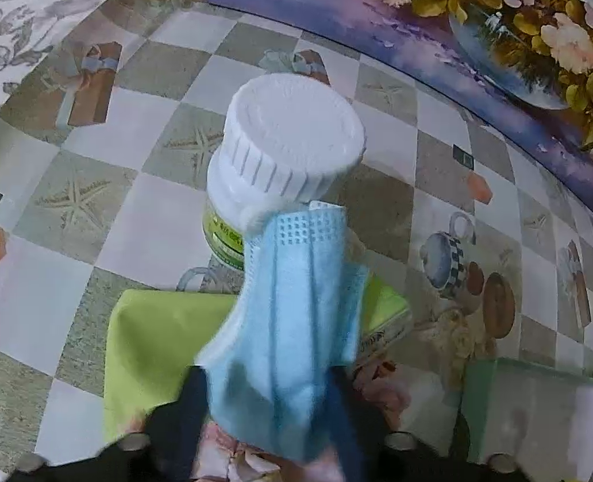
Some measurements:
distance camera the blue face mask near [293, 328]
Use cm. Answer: Around 11.0 cm.
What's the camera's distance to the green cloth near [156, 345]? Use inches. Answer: Roughly 6.1 in.
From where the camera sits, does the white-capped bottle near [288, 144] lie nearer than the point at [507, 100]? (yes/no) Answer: Yes.
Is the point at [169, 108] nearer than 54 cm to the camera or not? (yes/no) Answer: Yes.
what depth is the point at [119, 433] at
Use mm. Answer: 134 mm, roughly.
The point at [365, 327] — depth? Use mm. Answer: About 139 mm from the camera.
